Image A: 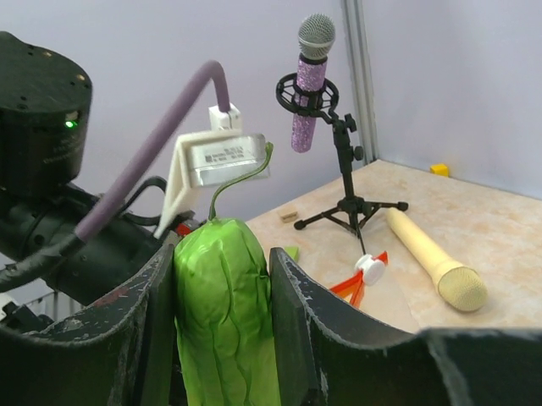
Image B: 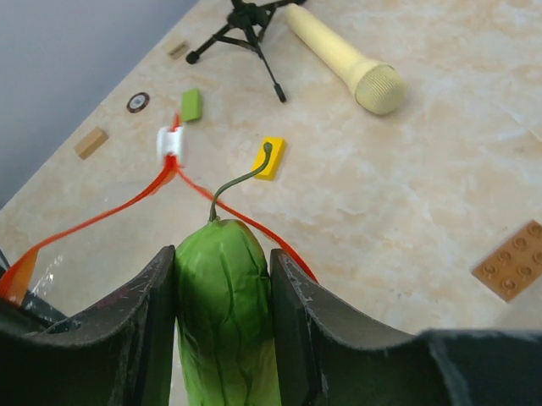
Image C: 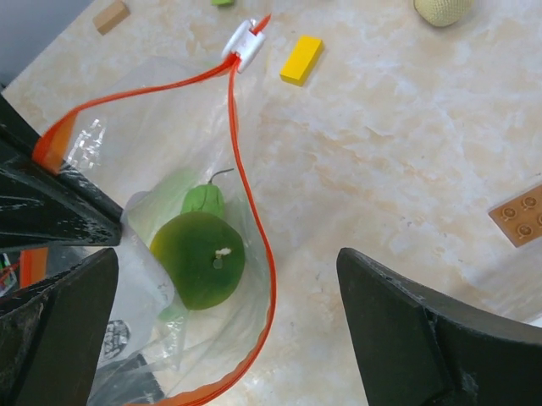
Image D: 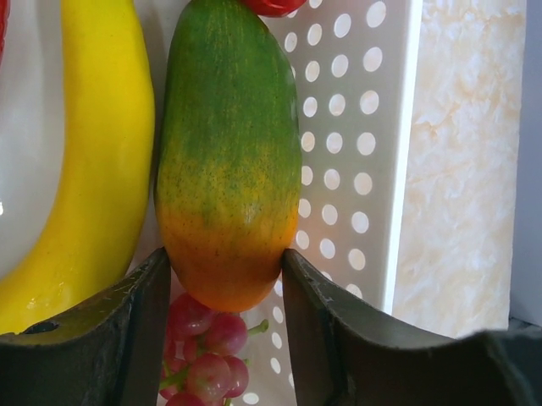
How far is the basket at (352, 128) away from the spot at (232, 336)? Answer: roughly 0.102 m
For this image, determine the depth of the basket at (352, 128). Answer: roughly 0.144 m
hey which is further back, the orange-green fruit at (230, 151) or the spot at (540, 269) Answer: the spot at (540, 269)
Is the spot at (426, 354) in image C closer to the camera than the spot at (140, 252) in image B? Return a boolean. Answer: true
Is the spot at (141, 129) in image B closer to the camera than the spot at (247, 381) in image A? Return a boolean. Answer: false
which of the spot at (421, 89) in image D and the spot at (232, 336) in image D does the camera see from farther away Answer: the spot at (421, 89) in image D
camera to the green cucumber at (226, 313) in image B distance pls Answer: roughly 0.119 m
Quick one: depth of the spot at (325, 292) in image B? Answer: roughly 0.100 m
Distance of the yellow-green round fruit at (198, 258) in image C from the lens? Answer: roughly 0.276 m
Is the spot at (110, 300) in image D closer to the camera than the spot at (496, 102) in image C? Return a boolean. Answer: true
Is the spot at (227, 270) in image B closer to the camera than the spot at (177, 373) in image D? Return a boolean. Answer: true
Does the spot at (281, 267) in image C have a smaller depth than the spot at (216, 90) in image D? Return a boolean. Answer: false
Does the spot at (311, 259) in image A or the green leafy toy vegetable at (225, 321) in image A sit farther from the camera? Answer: the spot at (311, 259) in image A
